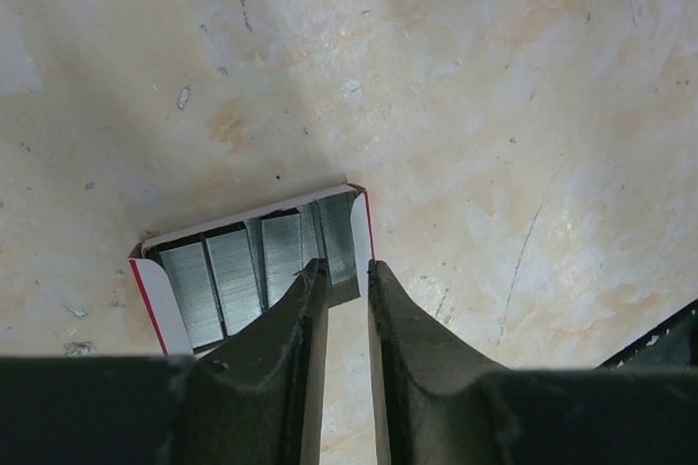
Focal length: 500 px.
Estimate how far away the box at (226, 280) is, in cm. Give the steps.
Actual span ≈ 7.3 cm
Opposite edges: (145, 304), (372, 239)
Span in pixels = sqrt((372 - 145)^2 + (304 - 239)^2) = 236 px
Depth = focal length * actual span / span in pixels = 500 * 7.3 / 236 = 15.5 cm
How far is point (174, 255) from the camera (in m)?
0.14
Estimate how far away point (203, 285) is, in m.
0.15
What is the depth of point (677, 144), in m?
0.22
